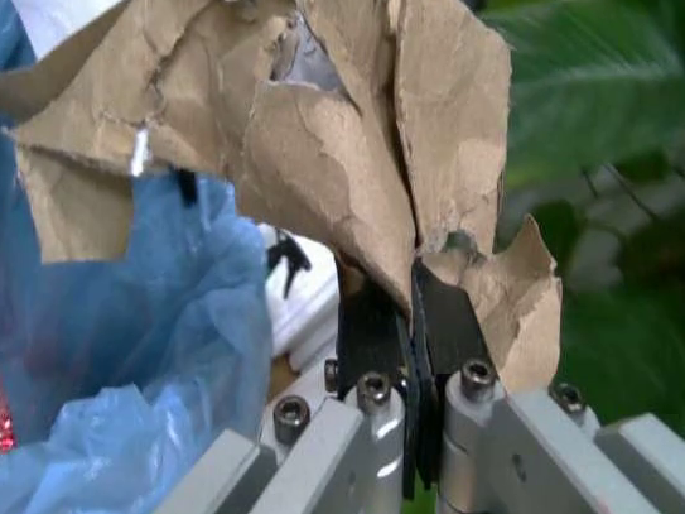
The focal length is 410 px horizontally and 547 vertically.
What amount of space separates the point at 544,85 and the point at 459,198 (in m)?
0.266

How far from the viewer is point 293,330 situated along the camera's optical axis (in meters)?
0.873

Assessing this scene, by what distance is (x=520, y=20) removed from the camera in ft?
1.238

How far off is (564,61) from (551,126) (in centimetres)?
7.0

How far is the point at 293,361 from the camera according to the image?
943 mm

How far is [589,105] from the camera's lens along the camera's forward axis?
0.324 m

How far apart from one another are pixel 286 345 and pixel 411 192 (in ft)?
2.667

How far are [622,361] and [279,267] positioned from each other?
0.568m

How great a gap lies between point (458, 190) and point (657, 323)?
0.293 metres

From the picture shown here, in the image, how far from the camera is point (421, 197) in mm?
122

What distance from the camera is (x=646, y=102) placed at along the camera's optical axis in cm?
31.9

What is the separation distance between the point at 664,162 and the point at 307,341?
0.714 metres

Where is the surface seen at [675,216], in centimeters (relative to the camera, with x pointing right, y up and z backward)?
(26.1, 2.4, -30.9)

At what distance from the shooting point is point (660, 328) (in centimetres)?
31.2

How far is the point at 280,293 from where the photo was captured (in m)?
0.780

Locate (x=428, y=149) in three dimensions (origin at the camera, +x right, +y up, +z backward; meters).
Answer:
(0.026, 0.024, -0.122)

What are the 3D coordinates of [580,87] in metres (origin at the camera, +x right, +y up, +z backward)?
(0.198, 0.105, -0.333)

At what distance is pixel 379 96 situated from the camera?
12.1 centimetres
